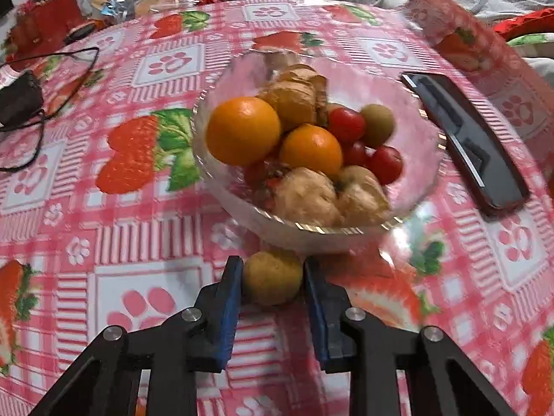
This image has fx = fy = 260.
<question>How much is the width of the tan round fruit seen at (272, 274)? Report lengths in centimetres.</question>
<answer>The estimated width of the tan round fruit seen at (272, 274) is 2.5 centimetres.</answer>
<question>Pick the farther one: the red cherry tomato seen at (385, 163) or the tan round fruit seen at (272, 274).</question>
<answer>From the camera's viewpoint, the farther of the red cherry tomato seen at (385, 163) and the tan round fruit seen at (272, 274) is the red cherry tomato.</answer>
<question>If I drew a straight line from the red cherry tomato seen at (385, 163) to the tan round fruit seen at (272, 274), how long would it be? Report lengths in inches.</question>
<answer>The direct distance between the red cherry tomato seen at (385, 163) and the tan round fruit seen at (272, 274) works out to 3.2 inches.</answer>
